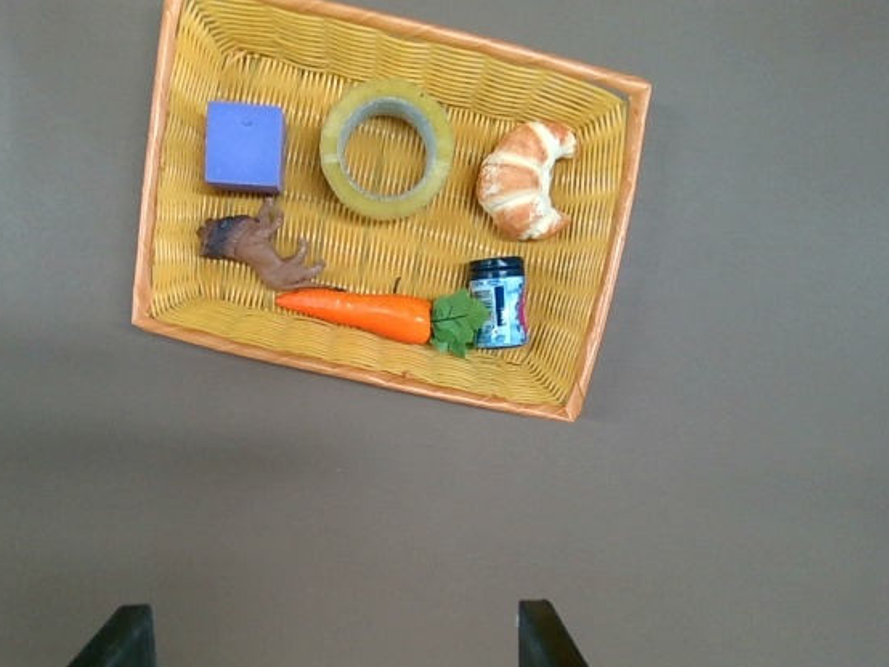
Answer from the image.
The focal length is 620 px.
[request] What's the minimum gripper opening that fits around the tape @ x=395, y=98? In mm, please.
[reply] 109 mm
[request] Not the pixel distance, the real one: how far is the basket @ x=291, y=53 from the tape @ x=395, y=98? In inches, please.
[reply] 4.0 in
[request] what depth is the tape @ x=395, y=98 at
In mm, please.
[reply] 507 mm
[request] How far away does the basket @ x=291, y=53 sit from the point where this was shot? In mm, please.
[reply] 527 mm
